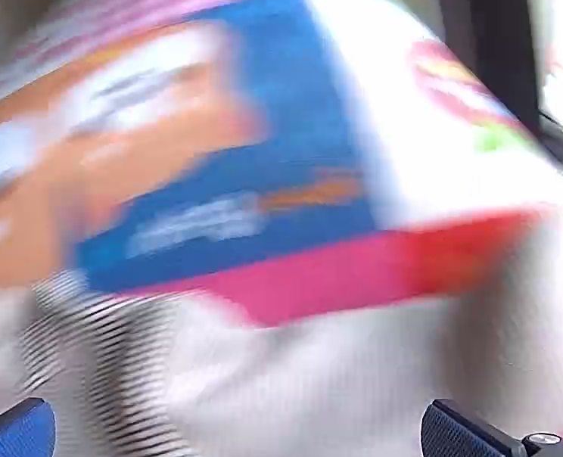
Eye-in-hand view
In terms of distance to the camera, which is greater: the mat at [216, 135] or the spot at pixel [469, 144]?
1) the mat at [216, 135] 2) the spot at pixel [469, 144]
1)
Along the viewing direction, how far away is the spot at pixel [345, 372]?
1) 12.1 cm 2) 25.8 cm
2)
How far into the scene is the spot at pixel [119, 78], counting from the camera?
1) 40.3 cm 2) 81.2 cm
1)
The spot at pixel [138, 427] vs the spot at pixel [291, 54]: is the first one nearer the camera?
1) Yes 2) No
1)
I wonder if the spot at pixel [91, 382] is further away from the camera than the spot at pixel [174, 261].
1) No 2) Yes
1)
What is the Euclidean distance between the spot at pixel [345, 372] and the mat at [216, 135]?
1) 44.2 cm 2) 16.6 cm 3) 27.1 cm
2)
